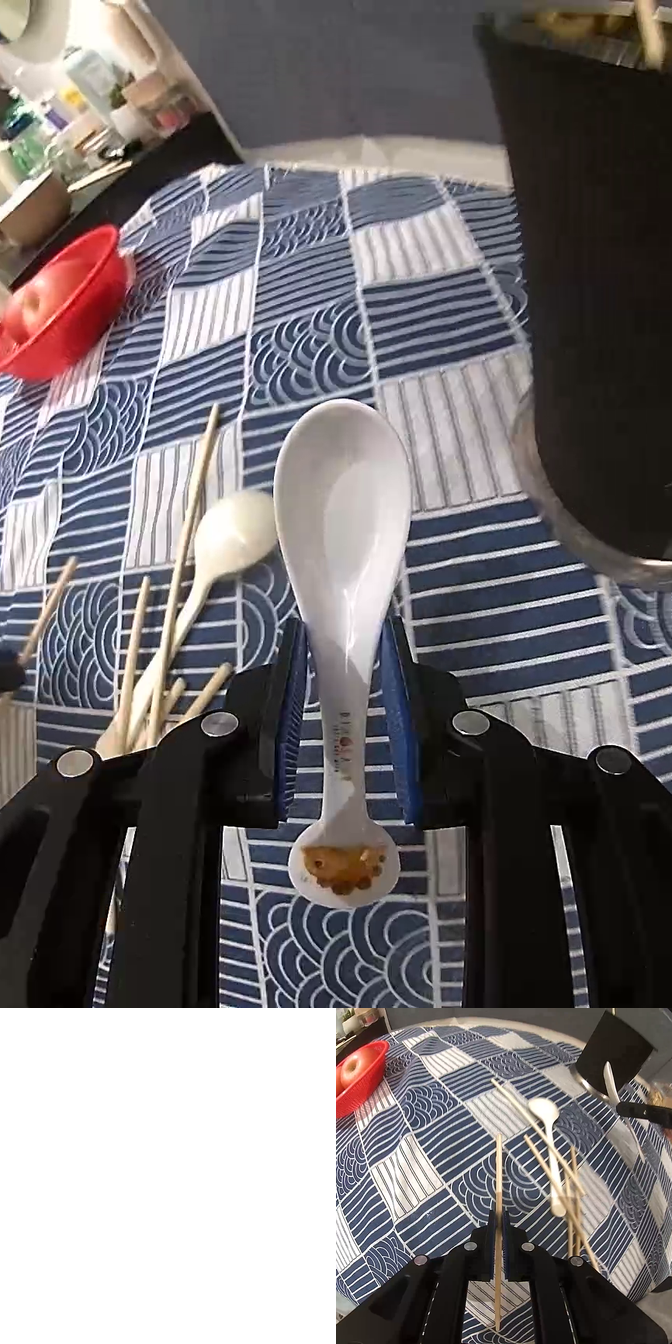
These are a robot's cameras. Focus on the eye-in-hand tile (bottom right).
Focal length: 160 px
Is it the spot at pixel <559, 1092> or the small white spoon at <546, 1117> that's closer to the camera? The small white spoon at <546, 1117>.
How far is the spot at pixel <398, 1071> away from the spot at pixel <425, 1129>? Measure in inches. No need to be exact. 6 inches.
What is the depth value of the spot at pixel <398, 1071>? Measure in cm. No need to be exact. 19 centimetres.
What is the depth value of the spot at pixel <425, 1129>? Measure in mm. 166 millimetres.
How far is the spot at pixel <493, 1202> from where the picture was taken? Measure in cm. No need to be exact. 16 centimetres.
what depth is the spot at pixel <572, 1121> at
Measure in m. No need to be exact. 0.20 metres.
